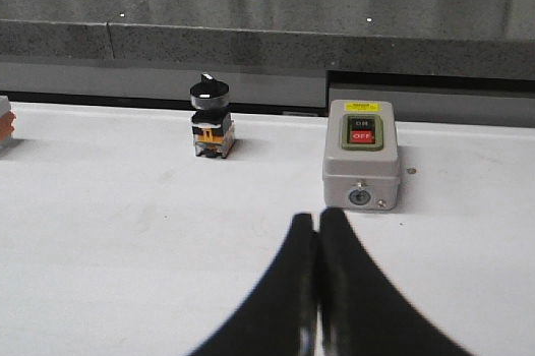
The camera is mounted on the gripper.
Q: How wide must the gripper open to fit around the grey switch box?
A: Close to 5.6cm.
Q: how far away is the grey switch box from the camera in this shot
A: That's 38.1cm.
